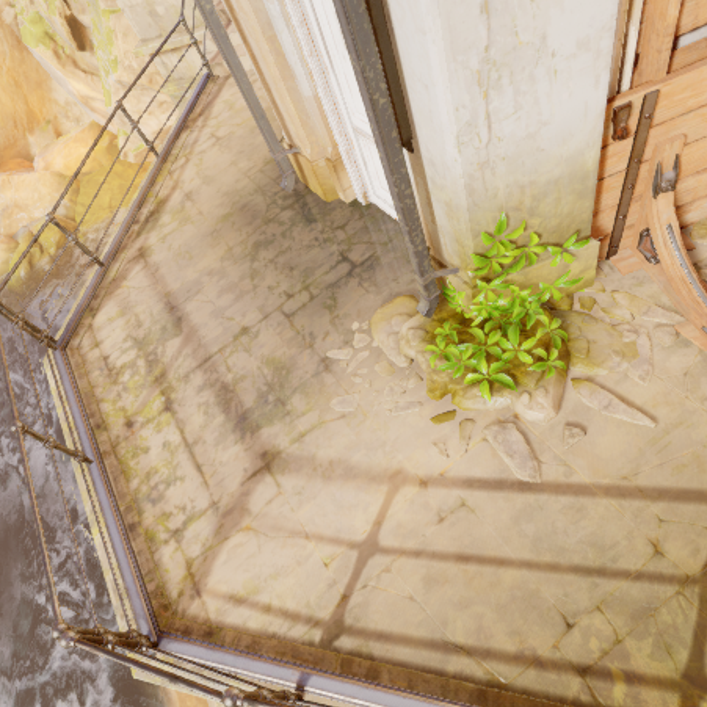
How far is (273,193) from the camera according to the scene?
668 cm

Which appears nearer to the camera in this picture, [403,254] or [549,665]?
[549,665]

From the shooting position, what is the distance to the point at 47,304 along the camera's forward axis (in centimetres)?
2237

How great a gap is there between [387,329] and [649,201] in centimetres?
242

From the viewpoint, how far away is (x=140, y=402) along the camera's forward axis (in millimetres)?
5425

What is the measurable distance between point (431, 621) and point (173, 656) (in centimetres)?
189

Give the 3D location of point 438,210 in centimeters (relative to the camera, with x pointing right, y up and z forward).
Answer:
(64, 108, 382)

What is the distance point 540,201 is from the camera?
363 cm

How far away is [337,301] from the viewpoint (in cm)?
534

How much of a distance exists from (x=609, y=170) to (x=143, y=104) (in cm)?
2018

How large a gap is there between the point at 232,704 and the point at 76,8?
23096 mm

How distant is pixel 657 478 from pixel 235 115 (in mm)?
7689

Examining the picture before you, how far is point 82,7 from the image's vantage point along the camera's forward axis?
1800 centimetres

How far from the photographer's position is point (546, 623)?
3312mm

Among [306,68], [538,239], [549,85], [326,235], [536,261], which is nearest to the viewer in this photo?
[549,85]

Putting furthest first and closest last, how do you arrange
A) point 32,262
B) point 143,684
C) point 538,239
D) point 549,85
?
point 32,262 > point 143,684 > point 538,239 > point 549,85

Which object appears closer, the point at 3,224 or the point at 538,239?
the point at 538,239

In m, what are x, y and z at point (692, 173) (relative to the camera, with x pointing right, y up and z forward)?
(2.70, 1.44, 4.04)

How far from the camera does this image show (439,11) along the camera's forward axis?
2.48m

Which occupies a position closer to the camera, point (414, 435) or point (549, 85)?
point (549, 85)

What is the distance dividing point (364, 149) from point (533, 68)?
104 inches

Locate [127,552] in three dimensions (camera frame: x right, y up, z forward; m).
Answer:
(-1.99, -1.75, 4.37)

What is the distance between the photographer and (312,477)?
14.3 ft
